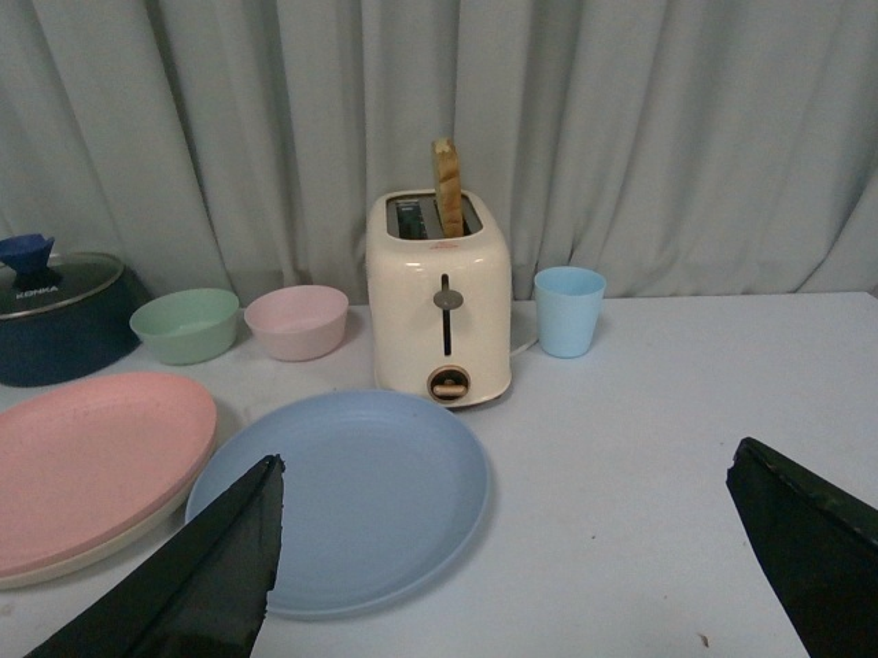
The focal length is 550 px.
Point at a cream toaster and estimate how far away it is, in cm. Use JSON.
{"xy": [441, 291], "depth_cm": 45.2}
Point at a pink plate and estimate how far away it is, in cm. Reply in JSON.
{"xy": [104, 453], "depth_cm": 48.7}
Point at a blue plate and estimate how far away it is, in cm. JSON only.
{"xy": [386, 473], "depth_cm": 45.8}
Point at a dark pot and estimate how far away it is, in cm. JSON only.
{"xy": [65, 311], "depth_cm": 56.2}
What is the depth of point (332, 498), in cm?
43.6
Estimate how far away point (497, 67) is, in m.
0.551
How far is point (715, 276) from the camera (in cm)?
71.4
